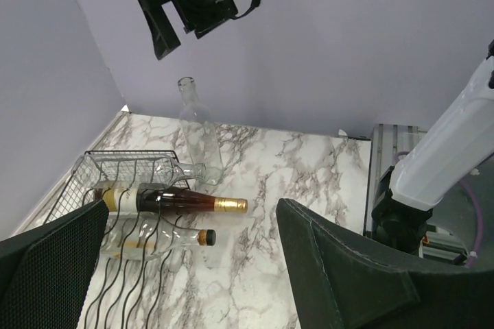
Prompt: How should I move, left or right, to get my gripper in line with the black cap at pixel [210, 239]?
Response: Right for the black cap at pixel [210, 239].

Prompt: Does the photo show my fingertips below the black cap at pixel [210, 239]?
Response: No.

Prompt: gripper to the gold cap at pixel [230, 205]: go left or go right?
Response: Right, no doubt.

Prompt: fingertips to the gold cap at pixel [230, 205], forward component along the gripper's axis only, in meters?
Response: Around 0.234 m forward.

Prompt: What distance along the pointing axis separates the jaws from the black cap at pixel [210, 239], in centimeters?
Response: About 15.5 cm along the axis.

